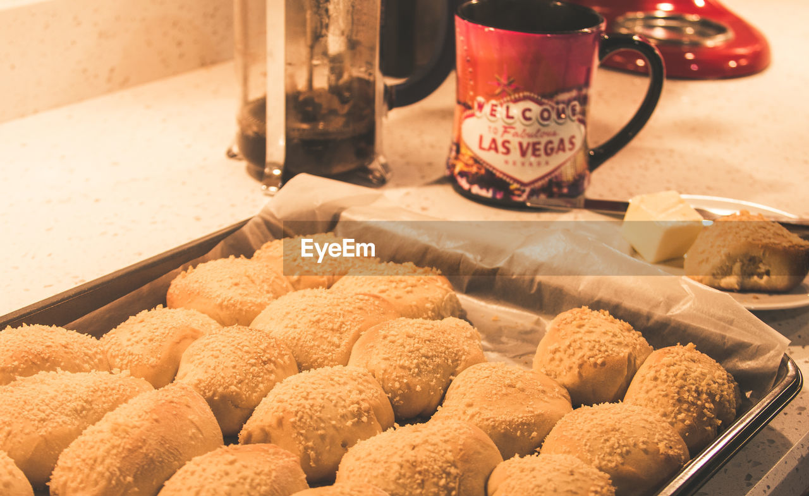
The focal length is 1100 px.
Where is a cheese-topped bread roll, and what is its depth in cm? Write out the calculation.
Position in the image: (320, 416)
Edges: (239, 438), (386, 398)
Size in pixels = sqrt((386 - 239)**2 + (438 - 398)**2) = 152 px
Actual size ~ 7.1 cm
Distance from the camera = focal length * actual size / size in pixels = 1100 * 7.1 / 152 = 51.4 cm
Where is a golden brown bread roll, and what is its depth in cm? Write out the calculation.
Position in the image: (138, 445)
Edges: (50, 489), (208, 409)
Size in pixels = sqrt((208 - 50)**2 + (489 - 409)**2) = 177 px
Actual size ~ 7.8 cm
Distance from the camera = focal length * actual size / size in pixels = 1100 * 7.8 / 177 = 48.5 cm
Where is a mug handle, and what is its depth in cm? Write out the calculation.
Position in the image: (646, 102)
Edges: (595, 169), (643, 39)
Size in pixels = sqrt((643 - 595)**2 + (169 - 39)**2) = 139 px
Actual size ~ 8.7 cm
Distance from the camera = focal length * actual size / size in pixels = 1100 * 8.7 / 139 = 68.8 cm
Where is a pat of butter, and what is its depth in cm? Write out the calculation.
Position in the image: (661, 225)
Edges: (622, 224), (701, 227)
Size in pixels = sqrt((701 - 622)**2 + (227 - 224)**2) = 79 px
Actual size ~ 4.6 cm
Distance from the camera = focal length * actual size / size in pixels = 1100 * 4.6 / 79 = 64.1 cm
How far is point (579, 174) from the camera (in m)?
0.696
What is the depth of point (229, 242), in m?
0.641
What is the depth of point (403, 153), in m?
0.801
